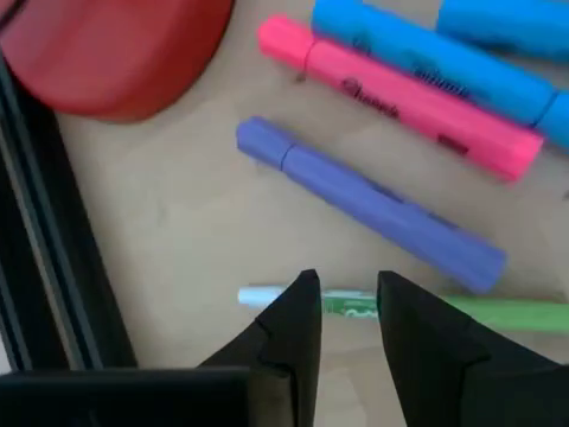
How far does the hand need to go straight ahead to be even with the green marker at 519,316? 2.6 centimetres
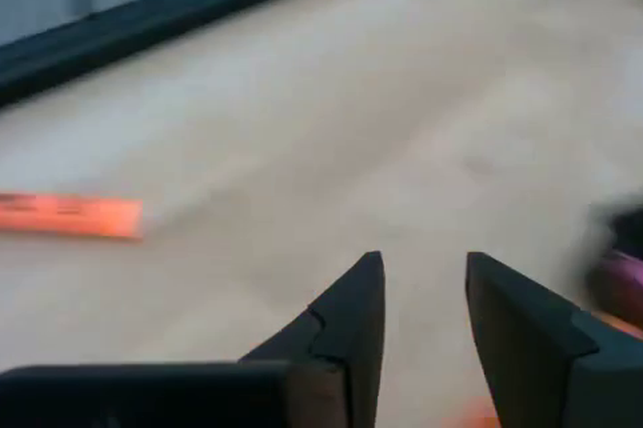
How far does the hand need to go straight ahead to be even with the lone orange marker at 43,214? 9.8 centimetres
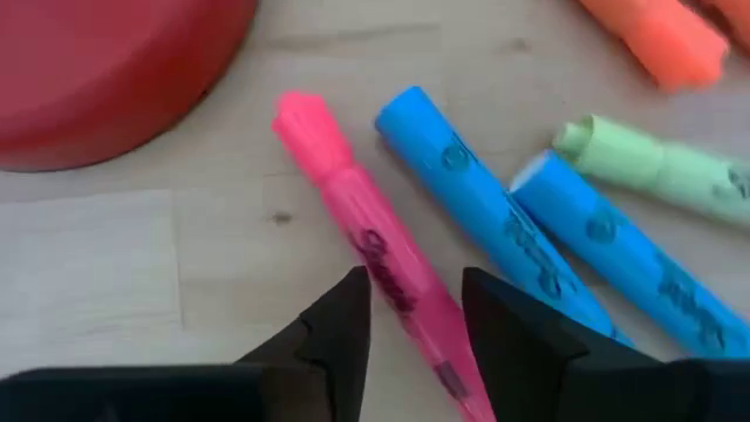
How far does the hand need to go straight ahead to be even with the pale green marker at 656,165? 2.1 centimetres
